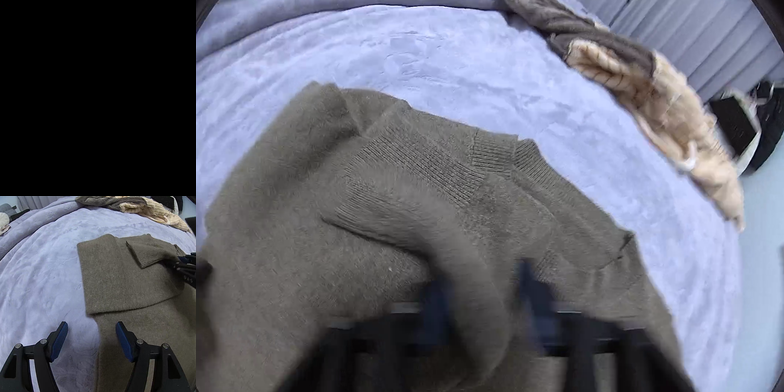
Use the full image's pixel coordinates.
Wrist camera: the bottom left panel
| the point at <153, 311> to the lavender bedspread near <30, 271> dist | 251 mm |
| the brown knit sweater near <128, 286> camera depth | 142 mm |
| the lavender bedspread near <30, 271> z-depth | 163 mm |
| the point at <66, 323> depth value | 112 mm |
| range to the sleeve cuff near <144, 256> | 157 mm |
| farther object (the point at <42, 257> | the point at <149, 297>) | the point at <42, 257> |
